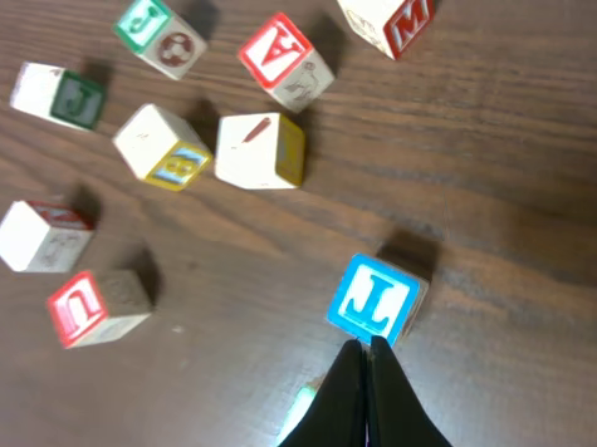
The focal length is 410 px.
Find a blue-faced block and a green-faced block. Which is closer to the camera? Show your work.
Blue-faced block: pixel (380, 293), depth: about 16.0 cm
Green-faced block: pixel (78, 102), depth: about 24.5 cm
Comparison: 16.0 < 24.5
Closer: blue-faced block
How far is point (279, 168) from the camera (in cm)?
18.7
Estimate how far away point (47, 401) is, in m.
0.241
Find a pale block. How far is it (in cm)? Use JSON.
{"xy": [101, 305], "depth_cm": 20.1}
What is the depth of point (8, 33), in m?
0.297
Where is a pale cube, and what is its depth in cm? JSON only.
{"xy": [165, 152], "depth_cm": 20.0}
